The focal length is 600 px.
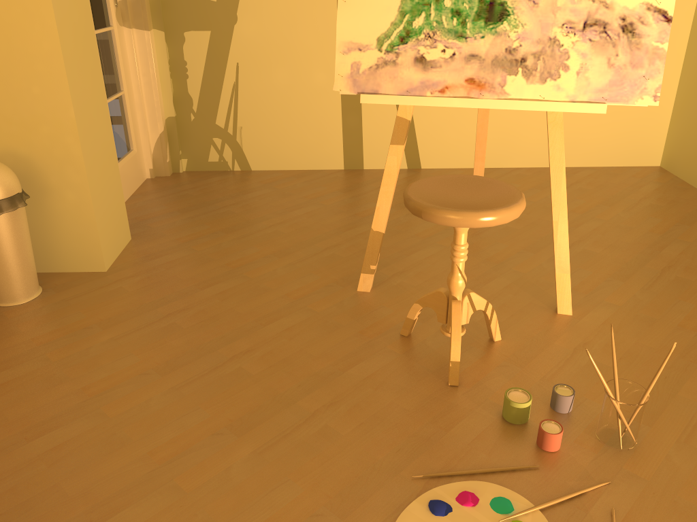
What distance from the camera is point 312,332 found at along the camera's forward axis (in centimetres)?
208

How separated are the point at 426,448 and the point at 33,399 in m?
1.14

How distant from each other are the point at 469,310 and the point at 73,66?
5.51ft

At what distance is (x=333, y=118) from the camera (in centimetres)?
365

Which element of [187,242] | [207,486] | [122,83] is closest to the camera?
[207,486]

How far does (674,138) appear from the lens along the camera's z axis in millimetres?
3648

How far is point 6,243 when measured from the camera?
2.16 meters

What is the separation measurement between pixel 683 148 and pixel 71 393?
347 cm

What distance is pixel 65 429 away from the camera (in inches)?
64.9

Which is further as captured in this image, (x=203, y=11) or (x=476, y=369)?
(x=203, y=11)

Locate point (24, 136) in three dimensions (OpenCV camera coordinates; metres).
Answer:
(-1.21, -0.47, 2.26)

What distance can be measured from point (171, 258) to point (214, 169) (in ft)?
4.20

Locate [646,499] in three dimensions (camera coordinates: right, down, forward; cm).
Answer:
(70, 56, 142)

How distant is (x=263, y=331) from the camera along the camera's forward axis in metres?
2.09

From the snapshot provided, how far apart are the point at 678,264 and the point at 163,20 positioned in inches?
115

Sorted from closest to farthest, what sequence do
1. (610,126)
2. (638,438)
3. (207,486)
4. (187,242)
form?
(207,486) → (638,438) → (187,242) → (610,126)

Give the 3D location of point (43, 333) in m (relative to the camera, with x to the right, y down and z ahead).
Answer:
(-1.05, 0.25, 2.09)

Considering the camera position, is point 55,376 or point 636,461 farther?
point 55,376

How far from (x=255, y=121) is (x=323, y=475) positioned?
2.61 m

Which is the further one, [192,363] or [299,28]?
[299,28]

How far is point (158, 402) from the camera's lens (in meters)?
1.75

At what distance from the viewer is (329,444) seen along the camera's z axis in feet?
5.22

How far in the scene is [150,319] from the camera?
7.11 feet
